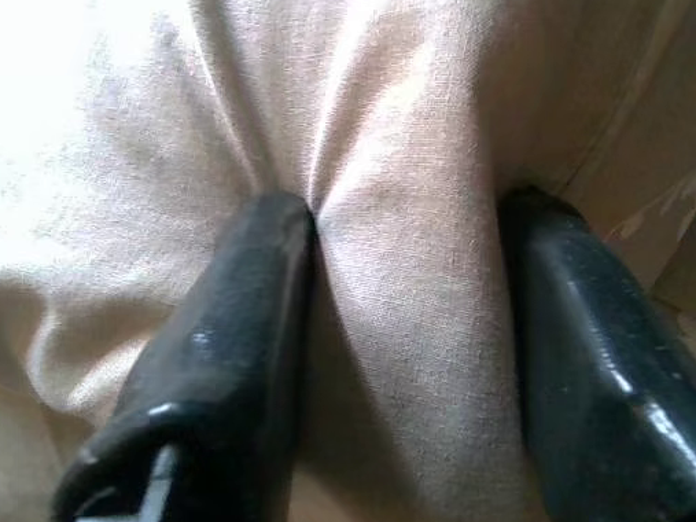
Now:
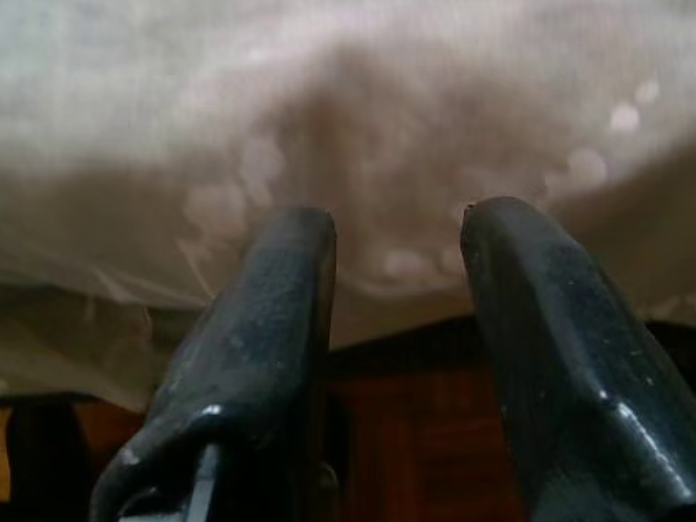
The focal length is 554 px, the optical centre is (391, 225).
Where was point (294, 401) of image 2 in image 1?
on the gripper
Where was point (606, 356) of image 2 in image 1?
on the gripper
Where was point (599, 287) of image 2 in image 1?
on the gripper
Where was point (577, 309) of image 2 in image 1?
on the gripper
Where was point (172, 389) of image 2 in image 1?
on the gripper
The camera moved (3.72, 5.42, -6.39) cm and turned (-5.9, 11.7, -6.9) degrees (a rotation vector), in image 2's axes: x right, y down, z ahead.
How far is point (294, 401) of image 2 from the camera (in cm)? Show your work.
Match in image 1: it moves with the camera, so can't triangulate
Depth by eye ≈ 5.6 cm
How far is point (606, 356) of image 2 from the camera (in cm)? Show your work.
Match in image 1: it moves with the camera, so can't triangulate
Depth by eye ≈ 5.8 cm
